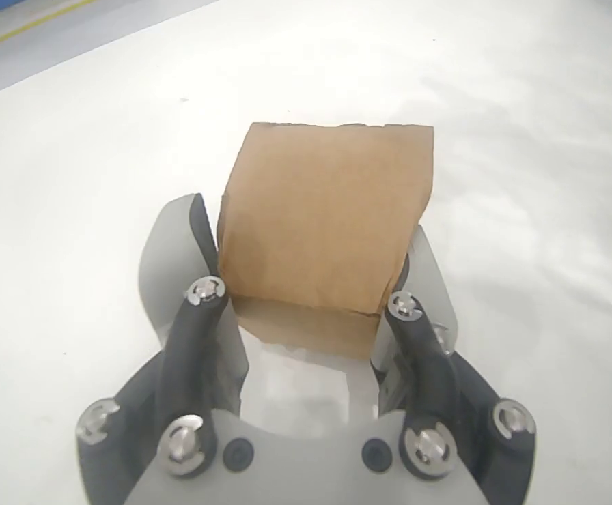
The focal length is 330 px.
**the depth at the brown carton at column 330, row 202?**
0.117 meters.

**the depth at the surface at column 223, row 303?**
0.094 meters.

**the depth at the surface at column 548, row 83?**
0.262 meters.

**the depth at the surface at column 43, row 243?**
0.240 meters.

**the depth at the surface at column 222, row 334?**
0.093 meters.

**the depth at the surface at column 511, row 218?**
0.204 meters.

